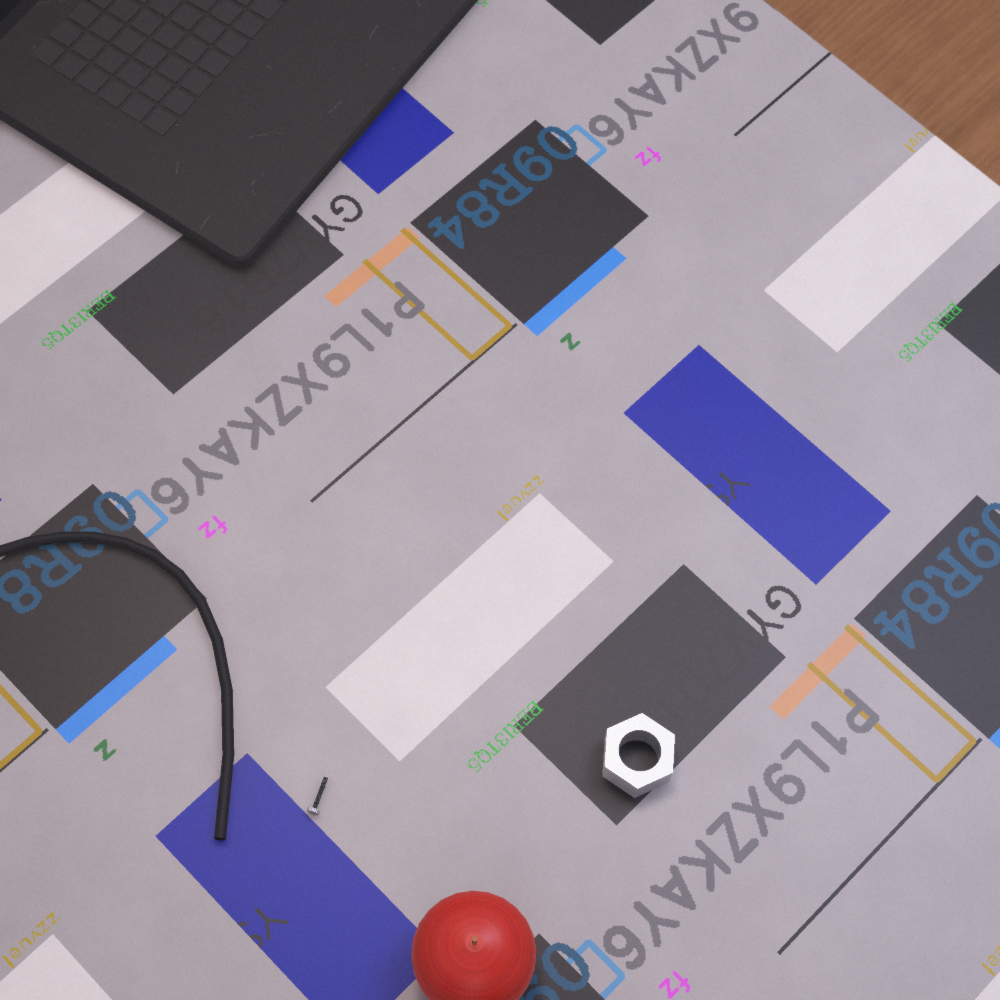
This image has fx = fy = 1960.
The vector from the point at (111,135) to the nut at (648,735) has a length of 52.8 cm.
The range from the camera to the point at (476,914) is 103.3 cm.
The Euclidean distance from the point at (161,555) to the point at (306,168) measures 28.0 cm.
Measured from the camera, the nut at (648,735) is 112.2 cm away.
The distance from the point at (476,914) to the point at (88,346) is 44.5 cm.
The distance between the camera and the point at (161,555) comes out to 116.8 cm.
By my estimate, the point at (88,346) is 123.1 cm from the camera.
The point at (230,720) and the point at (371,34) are 48.3 cm apart.
